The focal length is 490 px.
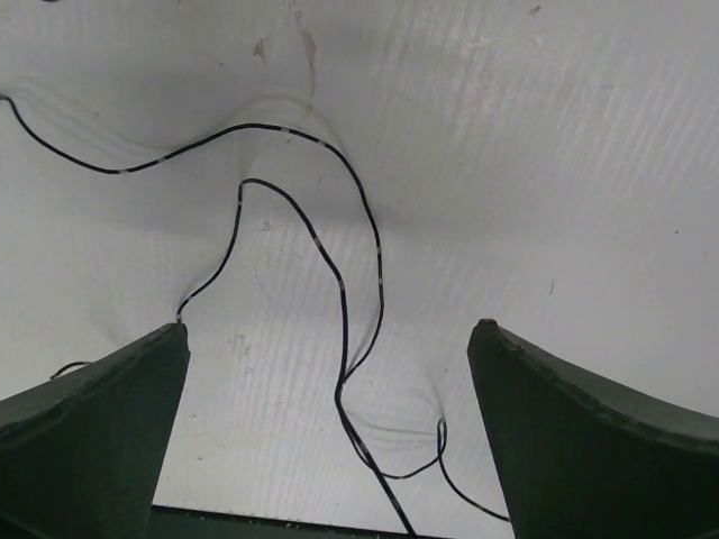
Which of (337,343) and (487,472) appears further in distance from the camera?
(487,472)

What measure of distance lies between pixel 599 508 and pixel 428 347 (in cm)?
13.9

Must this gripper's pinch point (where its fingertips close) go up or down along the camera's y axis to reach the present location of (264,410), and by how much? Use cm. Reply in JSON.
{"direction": "down", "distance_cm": 4.9}

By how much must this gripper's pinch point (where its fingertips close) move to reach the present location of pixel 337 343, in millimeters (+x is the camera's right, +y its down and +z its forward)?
(0, 13, 66)

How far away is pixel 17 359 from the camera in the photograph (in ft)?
0.693

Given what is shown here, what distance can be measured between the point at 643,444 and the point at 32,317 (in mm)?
224

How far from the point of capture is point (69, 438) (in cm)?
7.9

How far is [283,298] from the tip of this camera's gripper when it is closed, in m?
0.059

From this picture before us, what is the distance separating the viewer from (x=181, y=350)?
0.458ft

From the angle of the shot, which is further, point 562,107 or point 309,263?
point 309,263

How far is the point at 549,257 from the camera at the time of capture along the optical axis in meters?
0.200

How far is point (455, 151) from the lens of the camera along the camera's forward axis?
17.8 cm

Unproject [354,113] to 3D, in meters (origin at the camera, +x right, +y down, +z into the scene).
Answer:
(-0.002, -0.054, 0.169)

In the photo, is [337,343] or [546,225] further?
[337,343]

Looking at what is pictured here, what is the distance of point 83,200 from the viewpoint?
0.178m

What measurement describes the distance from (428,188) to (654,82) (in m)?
0.083

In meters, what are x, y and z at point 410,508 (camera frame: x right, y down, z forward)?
(0.028, 0.134, 0.272)

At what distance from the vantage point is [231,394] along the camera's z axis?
0.743 feet

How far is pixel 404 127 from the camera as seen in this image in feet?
0.566

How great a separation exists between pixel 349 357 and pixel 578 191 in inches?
4.55

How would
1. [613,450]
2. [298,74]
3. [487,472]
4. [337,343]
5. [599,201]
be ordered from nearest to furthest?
1. [613,450]
2. [298,74]
3. [599,201]
4. [337,343]
5. [487,472]

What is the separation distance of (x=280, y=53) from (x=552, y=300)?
0.479 feet

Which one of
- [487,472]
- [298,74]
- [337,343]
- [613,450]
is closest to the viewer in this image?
[613,450]

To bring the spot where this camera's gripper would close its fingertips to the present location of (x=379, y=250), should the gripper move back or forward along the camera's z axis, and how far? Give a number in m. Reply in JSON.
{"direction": "forward", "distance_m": 0.046}

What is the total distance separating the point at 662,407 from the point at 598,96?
12.4 cm

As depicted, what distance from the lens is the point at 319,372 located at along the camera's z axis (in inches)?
8.76

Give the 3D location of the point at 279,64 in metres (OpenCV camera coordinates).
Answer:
(-0.027, -0.068, 0.160)
